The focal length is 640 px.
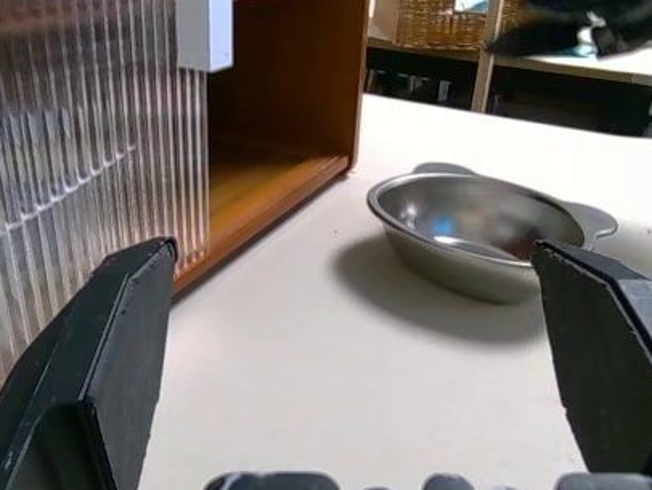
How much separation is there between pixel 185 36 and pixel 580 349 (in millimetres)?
276

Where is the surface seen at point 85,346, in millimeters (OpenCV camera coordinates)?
(-28, 12, 74)

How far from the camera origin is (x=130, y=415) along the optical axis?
0.08 m

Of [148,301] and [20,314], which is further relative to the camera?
[20,314]

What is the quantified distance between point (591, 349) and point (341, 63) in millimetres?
443

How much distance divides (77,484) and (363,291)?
29.7 centimetres

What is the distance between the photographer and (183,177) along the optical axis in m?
0.35

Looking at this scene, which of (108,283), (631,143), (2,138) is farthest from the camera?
(631,143)

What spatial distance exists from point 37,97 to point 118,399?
0.21 m

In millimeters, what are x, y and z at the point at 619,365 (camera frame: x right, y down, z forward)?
(38, 16, 83)

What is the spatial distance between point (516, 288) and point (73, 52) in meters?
0.26

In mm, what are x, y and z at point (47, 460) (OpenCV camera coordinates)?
(-30, 23, 67)

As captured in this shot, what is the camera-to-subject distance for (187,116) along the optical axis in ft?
1.12

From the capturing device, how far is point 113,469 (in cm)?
7.3

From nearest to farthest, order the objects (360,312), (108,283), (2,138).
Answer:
(108,283), (2,138), (360,312)

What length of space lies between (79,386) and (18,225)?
0.715 ft

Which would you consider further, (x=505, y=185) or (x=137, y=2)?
(x=505, y=185)

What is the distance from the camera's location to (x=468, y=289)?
1.197ft

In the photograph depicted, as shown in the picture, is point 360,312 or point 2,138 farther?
point 360,312

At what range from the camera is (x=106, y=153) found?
0.972 ft

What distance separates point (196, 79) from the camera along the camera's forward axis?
0.34 metres

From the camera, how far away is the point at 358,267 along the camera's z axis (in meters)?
0.39

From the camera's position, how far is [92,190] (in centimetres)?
29.3
